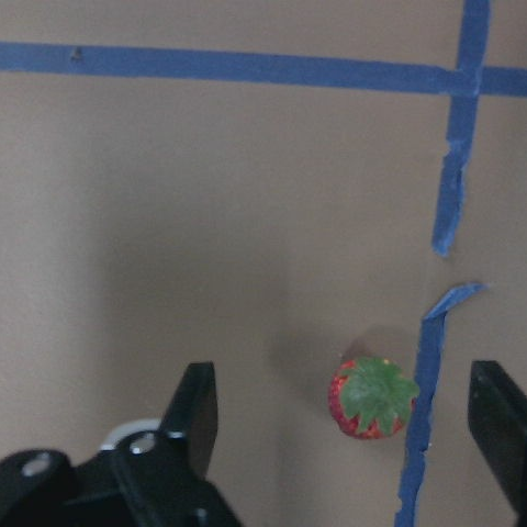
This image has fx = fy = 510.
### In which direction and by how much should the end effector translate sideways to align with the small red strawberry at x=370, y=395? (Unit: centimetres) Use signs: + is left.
-1.1

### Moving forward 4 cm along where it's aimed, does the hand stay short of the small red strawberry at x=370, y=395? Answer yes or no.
No

